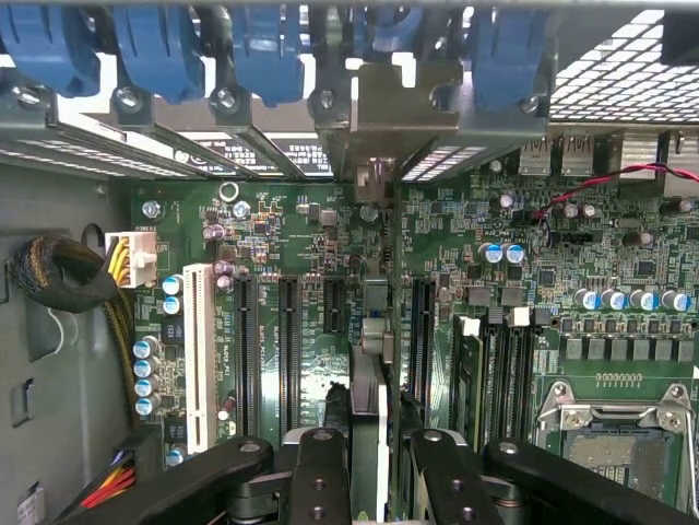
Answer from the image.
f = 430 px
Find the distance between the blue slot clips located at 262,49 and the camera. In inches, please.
about 2.9 in
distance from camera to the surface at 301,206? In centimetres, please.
about 19.7 cm
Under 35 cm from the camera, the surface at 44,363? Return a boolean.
true
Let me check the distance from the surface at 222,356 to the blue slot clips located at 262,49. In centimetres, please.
about 15.8 cm
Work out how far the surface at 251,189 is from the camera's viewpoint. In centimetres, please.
about 19.6 cm
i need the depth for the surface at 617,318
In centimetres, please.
about 20.0 cm
